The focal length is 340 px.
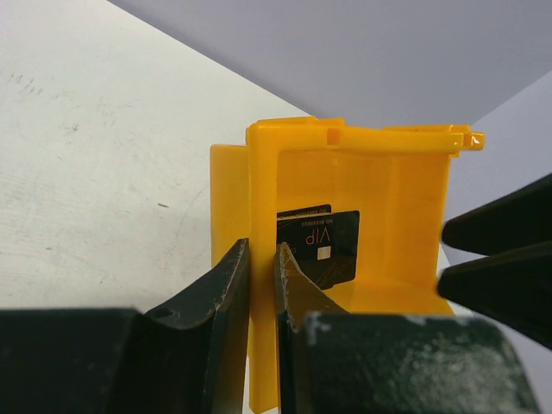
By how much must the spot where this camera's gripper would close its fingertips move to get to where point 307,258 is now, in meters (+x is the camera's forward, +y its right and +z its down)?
(0.074, 0.027, 0.014)

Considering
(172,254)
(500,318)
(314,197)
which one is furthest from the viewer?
(172,254)

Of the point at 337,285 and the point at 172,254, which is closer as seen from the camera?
the point at 337,285

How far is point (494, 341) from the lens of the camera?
0.032 meters

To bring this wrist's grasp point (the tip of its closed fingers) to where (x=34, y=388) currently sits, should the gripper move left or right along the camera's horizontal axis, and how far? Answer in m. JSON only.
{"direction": "left", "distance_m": 0.016}

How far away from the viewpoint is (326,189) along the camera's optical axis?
24.3cm

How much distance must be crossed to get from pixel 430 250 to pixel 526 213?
79 millimetres

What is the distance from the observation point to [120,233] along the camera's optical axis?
335mm

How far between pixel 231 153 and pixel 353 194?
109 mm

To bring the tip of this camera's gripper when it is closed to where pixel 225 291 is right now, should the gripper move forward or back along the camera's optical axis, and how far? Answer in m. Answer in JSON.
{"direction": "back", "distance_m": 0.058}

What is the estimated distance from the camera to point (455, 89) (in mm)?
790

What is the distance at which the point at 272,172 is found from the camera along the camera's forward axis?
0.124m

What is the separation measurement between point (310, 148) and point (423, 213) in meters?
0.146

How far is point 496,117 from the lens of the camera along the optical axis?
846 millimetres

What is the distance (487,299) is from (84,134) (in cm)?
39.4

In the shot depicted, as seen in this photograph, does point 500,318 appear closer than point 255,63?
Yes

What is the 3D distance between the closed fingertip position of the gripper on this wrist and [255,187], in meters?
0.035

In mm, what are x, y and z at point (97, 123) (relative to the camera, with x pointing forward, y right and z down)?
(388, -203, -100)

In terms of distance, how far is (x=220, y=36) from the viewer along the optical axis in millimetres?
624

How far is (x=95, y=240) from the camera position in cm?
31.6

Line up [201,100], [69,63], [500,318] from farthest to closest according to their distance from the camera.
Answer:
[201,100] → [69,63] → [500,318]

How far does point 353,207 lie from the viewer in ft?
0.832

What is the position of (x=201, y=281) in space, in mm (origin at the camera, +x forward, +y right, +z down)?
(98, -21, 20)

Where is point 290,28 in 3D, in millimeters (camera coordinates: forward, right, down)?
(625, 30, -339)

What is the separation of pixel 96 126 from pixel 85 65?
10.0 cm

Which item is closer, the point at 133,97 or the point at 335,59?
the point at 133,97

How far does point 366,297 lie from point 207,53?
57.9cm
